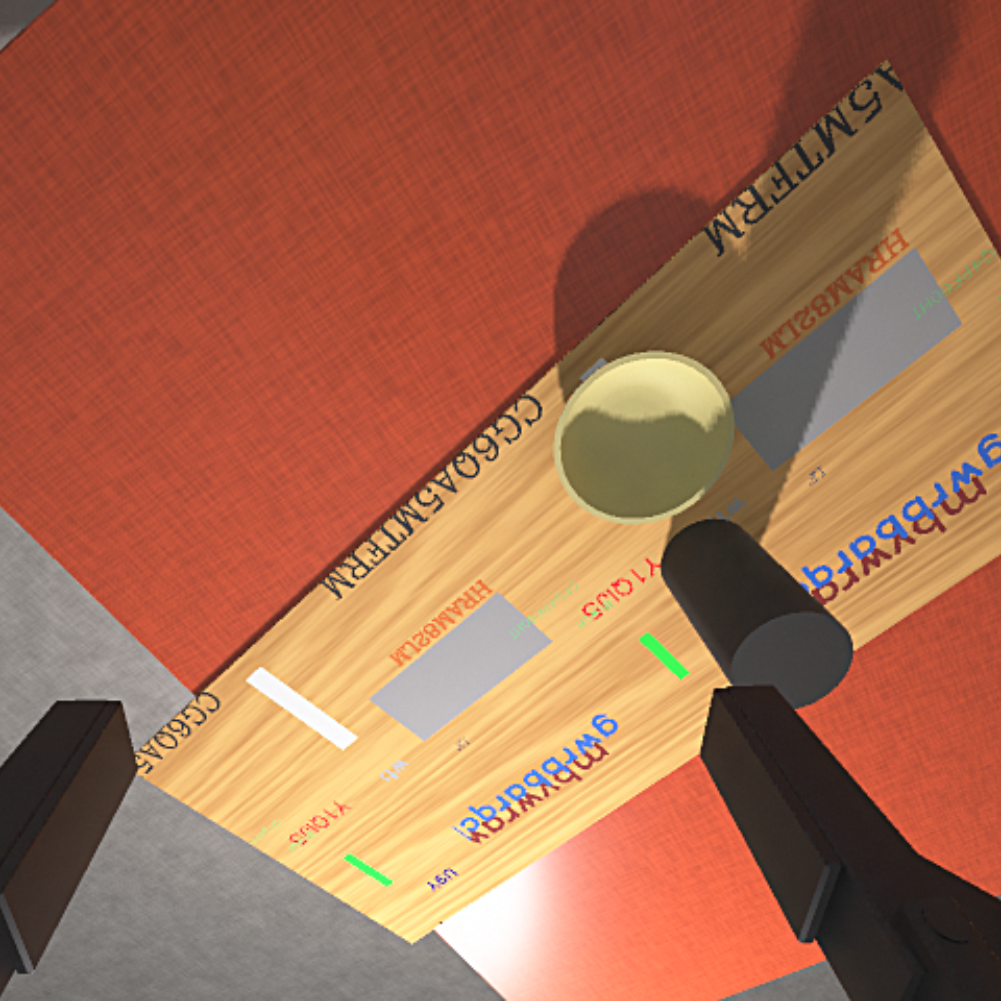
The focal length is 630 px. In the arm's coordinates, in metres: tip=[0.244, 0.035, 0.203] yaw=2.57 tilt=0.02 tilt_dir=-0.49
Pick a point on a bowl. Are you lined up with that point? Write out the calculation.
Bowl: at (643, 436)
Spot straight below the gripper: (428, 418)
Offset right in the picture ≈ 0.102 m
Offset up in the picture ≈ -0.007 m
Picture right, in the arm's axes = (cos(yaw), sin(yaw)) = (cos(2.57), sin(2.57)) = (-0.841, 0.541)
Picture up, in the arm's axes = (-sin(yaw), cos(yaw)) = (-0.541, -0.841)
Move = offset right × picture right + offset up × picture up = 0.102 × (-0.841, 0.541) + (-0.007) × (-0.541, -0.841) = (-0.082, 0.061) m
Target = tip + move = (0.244, 0.035) + (-0.082, 0.061) = (0.162, 0.096) m
Distance to move = √((-0.082)² + 0.061²) = 0.102 m
Lined up (within 0.02 m)? 0.102 ≥ 0.02, so no
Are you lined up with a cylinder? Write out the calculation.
Cylinder: at (755, 614)
Spot straight below the gripper: (428, 418)
Offset right in the picture ≈ 0.130 m
Offset up in the picture ≈ -0.057 m
Picture right, in the arm's axes = (cos(yaw), sin(yaw)) = (cos(2.57), sin(2.57)) = (-0.841, 0.541)
Picture up, in the arm's axes = (-sin(yaw), cos(yaw)) = (-0.541, -0.841)
Move = offset right × picture right + offset up × picture up = 0.130 × (-0.841, 0.541) + (-0.057) × (-0.541, -0.841) = (-0.078, 0.118) m
Target = tip + move = (0.244, 0.035) + (-0.078, 0.118) = (0.166, 0.153) m
Distance to move = √((-0.078)² + 0.118²) = 0.141 m
Lined up (within 0.02 m)? 0.141 ≥ 0.02, so no
